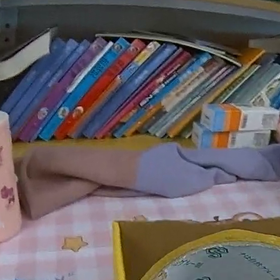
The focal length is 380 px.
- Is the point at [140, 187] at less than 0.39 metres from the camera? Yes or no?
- no
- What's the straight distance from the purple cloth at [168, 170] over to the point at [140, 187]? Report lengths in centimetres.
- 5.2 centimetres
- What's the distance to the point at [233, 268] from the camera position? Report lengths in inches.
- 5.7 inches
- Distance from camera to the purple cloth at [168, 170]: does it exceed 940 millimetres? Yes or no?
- no
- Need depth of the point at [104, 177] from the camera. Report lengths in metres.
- 0.598 metres
